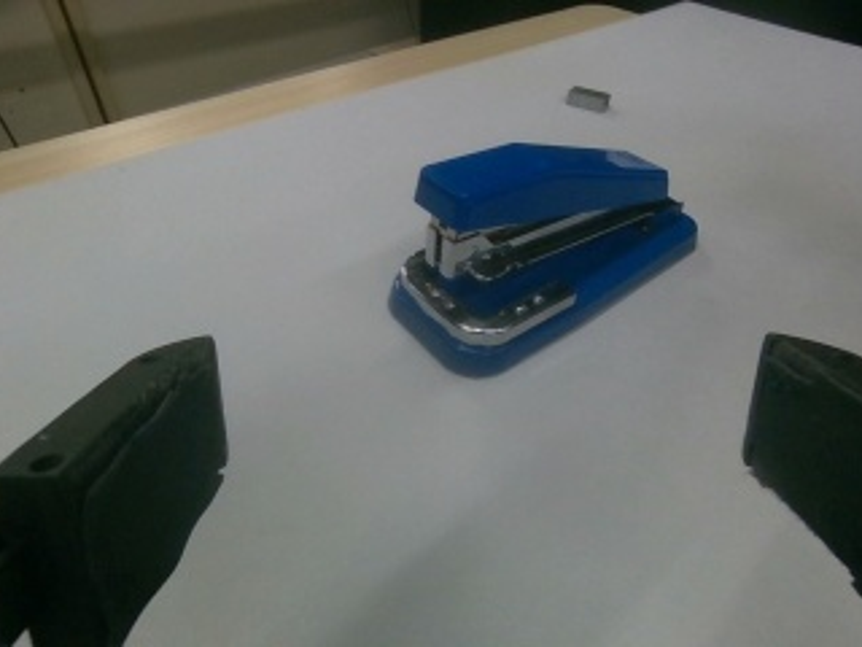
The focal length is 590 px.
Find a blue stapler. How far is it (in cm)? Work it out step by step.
Location: (558, 222)
Edge pixels: (475, 155), (579, 322)
Size in pixels = sqrt((579 - 475)^2 + (322 - 155)^2) = 197 px
Physical size: about 7.1 cm
Distance from the camera = focal length * physical size / size in pixels = 590 * 7.1 / 197 = 21.3 cm
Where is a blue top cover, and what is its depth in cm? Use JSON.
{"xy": [507, 184], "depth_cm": 18.0}
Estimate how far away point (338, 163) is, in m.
0.303
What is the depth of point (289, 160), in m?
0.304
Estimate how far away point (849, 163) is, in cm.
31.3
